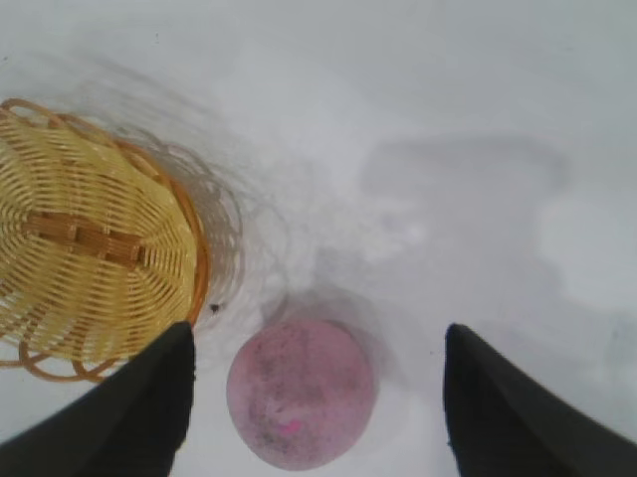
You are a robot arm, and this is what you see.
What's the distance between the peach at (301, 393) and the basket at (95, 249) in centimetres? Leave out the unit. 13.6
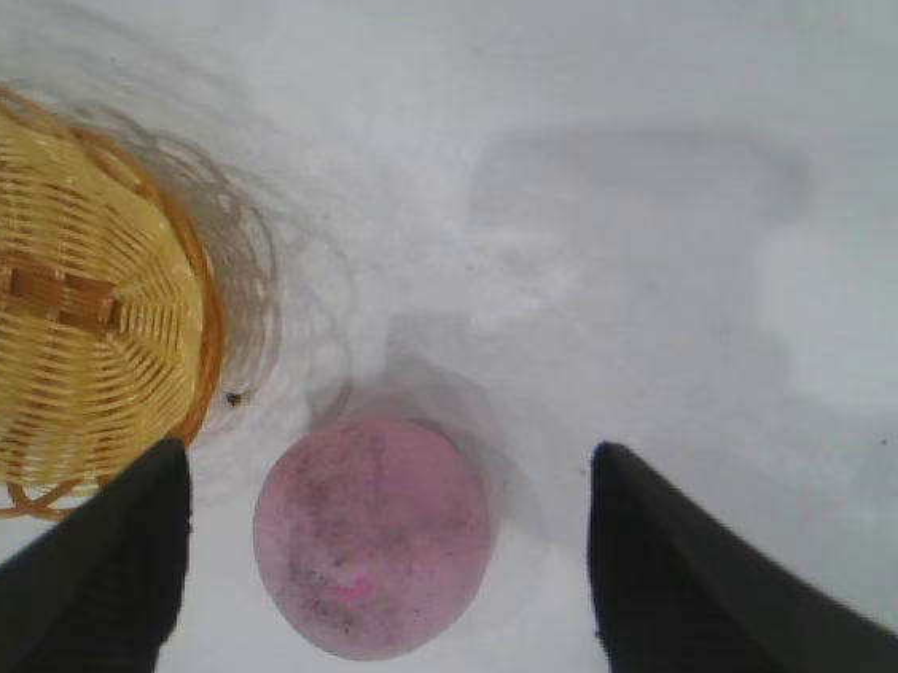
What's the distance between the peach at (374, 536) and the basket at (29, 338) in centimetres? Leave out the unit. 13.6
